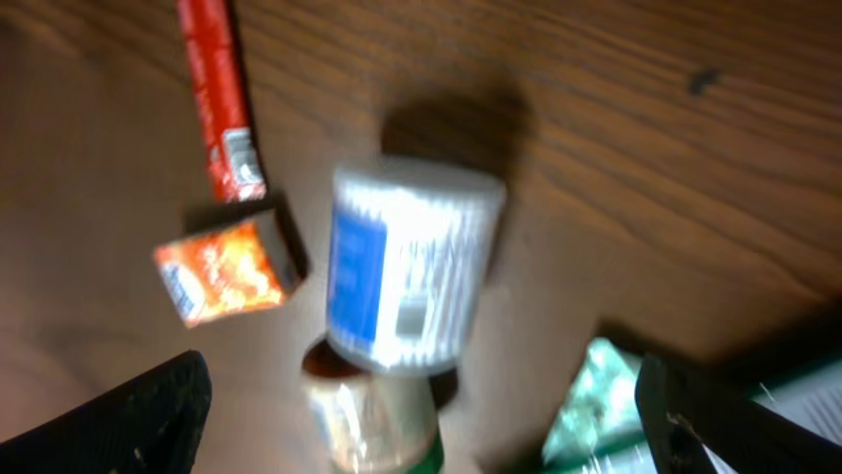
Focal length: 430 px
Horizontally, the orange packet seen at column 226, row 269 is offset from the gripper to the left.
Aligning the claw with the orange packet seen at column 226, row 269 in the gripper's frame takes 0.11 metres to the left and 0.05 metres down.
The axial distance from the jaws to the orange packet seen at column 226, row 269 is 0.14 metres.
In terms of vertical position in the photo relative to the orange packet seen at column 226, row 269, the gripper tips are further down.
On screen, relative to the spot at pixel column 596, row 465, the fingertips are higher.
